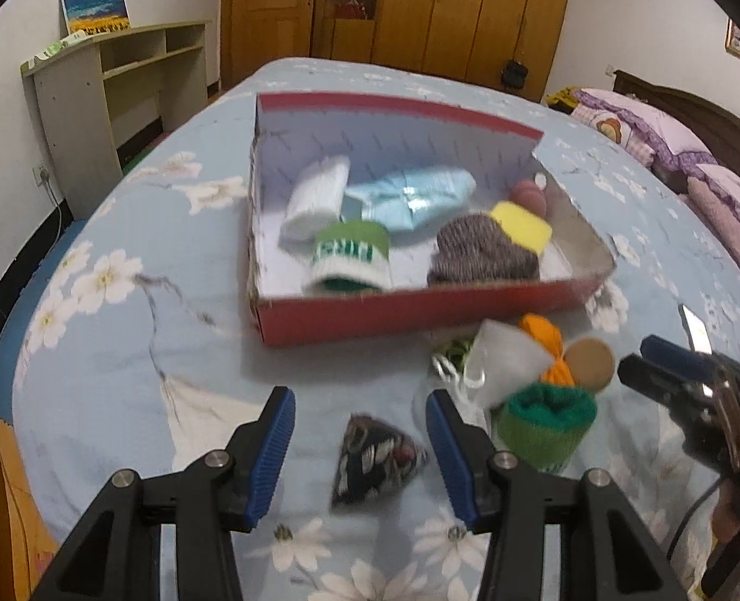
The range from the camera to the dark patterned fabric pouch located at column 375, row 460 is 12.6 cm.
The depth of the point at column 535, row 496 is 5.9 cm.
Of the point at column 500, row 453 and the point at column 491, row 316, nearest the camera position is the point at column 500, row 453.
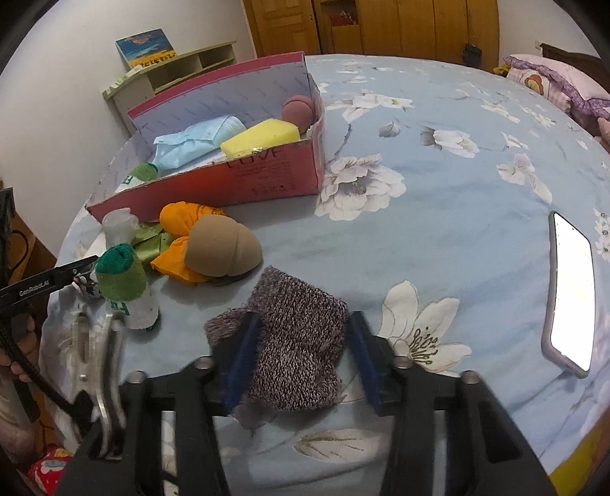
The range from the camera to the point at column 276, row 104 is 26.8 cm.
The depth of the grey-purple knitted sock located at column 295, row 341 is 10.7 cm.
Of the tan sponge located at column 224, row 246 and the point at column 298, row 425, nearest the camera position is the point at column 298, row 425.
